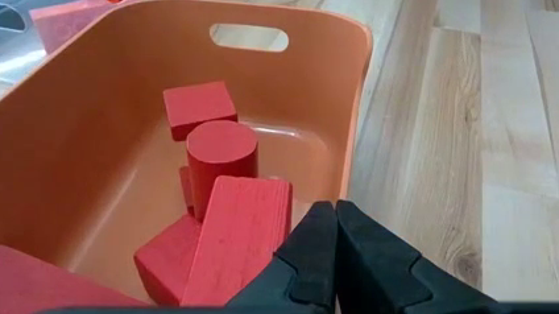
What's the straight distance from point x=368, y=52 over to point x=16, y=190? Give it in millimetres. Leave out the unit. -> 171
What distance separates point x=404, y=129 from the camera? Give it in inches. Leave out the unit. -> 10.7
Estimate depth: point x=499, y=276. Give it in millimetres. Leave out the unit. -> 195
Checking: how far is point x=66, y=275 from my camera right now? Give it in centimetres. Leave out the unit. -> 16.5
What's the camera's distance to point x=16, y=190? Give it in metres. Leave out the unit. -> 0.181
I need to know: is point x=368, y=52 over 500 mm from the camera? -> No.
